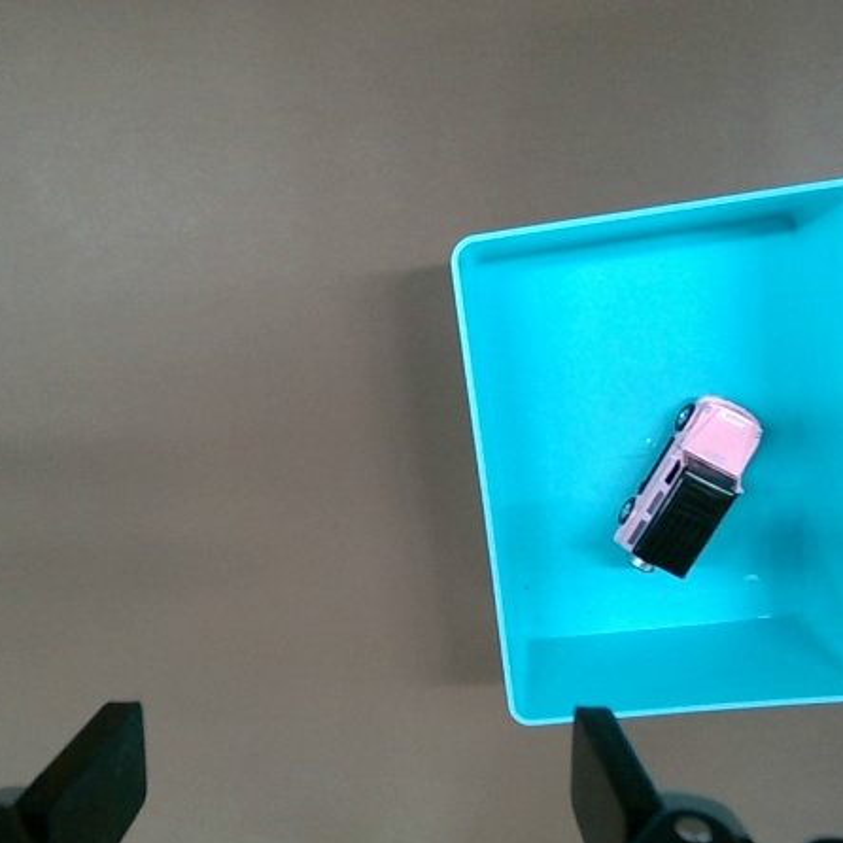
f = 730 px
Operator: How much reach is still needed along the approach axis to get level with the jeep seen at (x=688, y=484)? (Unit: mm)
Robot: 325
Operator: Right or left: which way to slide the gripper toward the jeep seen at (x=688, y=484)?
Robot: right
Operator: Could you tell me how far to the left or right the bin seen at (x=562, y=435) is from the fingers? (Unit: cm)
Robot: right: 12
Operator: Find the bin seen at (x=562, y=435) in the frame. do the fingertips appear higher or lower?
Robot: lower
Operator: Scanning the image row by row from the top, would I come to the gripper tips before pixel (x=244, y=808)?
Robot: yes
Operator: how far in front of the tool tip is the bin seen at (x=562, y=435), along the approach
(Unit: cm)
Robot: 39
